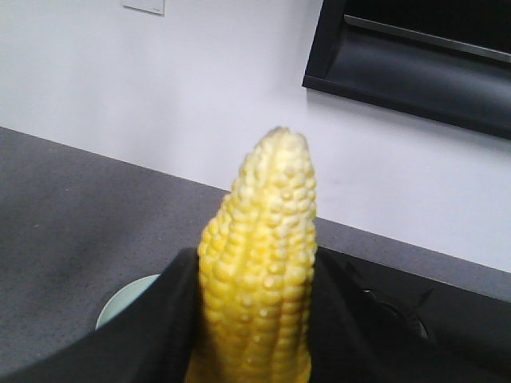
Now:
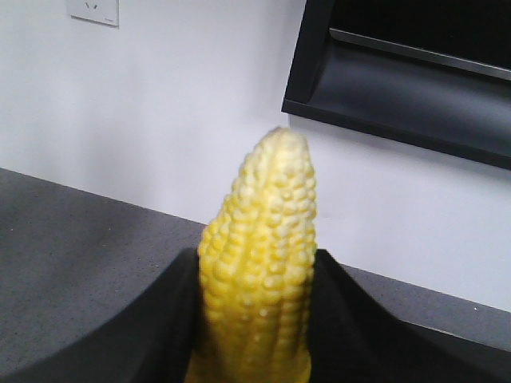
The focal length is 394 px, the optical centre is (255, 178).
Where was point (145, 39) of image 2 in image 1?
[186, 25]
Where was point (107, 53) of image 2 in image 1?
[152, 38]
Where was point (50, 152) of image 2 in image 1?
[97, 126]
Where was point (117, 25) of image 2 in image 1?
[163, 14]
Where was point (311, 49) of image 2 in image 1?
[329, 32]
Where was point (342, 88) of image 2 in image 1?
[354, 66]
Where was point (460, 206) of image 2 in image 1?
[454, 172]
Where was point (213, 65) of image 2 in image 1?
[243, 48]
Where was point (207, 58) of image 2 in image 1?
[238, 42]
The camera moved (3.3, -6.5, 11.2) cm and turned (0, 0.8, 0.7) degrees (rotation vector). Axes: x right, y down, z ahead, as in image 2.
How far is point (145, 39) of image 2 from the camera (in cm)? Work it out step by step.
Match in image 1: (186, 25)
Lens distortion: small
Corrected for the turn = (186, 25) rotated by (0, -0.8, -0.7) degrees = (178, 25)
Shift in x = 178 − 145 = 33 px
Pixels from centre = 178 − 255 = -77 px
Depth = (focal length × move right − pixels from centre × move ahead) ÷ shift = (394 × 3.3 − (-77) × 11.2) ÷ 33 = (1300.2 − (-862.4)) ÷ 33 = 2162.6 ÷ 33 = 65.5 cm
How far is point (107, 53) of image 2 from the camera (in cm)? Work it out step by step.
Match in image 1: (152, 38)
Lens distortion: small
Corrected for the turn = (152, 38) rotated by (0, -0.8, -0.7) degrees = (144, 39)
Shift in x = 144 − 107 = 37 px
Pixels from centre = 144 − 255 = -111 px
Depth = (focal length × move right − pixels from centre × move ahead) ÷ shift = (394 × 3.3 − (-111) × 11.2) ÷ 37 = (1300.2 − (-1243.2)) ÷ 37 = 2543.4 ÷ 37 = 68.7 cm
